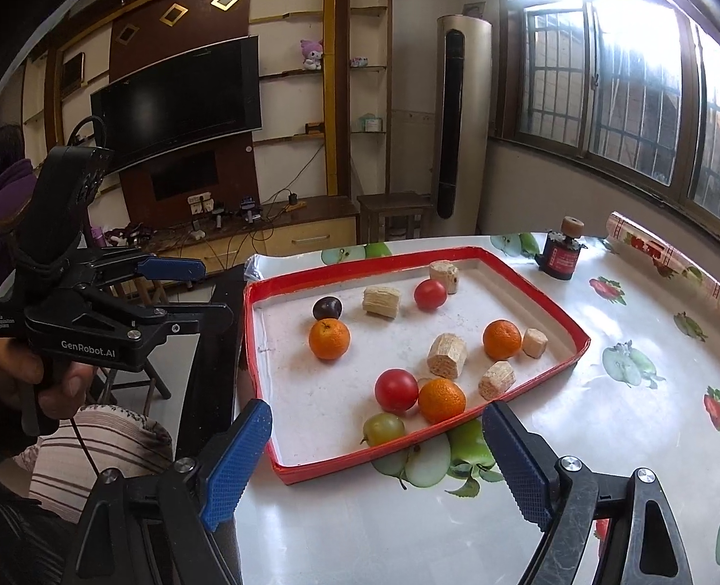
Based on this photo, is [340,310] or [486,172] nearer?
[340,310]

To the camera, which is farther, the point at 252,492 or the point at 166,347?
the point at 166,347

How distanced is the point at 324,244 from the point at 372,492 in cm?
179.3

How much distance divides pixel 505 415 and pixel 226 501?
0.094 m

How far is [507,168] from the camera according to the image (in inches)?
69.44

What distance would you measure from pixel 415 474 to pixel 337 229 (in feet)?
5.834

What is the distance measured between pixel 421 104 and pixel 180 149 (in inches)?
68.61

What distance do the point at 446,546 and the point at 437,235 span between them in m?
2.148

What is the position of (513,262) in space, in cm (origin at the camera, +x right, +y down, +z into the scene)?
(23.2, -5.0, 41.3)

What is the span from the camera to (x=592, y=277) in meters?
0.387

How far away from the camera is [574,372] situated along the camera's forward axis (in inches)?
9.18

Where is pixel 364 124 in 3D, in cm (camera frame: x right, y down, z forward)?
(1.6, -116.0, 183.1)

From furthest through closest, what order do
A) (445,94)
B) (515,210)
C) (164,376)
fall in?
(515,210), (445,94), (164,376)

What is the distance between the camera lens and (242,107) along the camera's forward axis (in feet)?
5.064

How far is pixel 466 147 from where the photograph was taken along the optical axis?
5.621ft

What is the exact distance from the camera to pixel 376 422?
183 mm

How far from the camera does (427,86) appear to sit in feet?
5.901

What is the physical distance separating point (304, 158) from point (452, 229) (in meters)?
1.173

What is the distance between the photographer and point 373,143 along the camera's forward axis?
193.7 cm

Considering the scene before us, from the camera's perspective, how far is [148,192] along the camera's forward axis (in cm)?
170.4

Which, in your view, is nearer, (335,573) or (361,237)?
(335,573)

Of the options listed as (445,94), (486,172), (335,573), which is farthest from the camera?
(486,172)

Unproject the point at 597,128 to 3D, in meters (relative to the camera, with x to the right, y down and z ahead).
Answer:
(1.326, -1.000, 1.120)
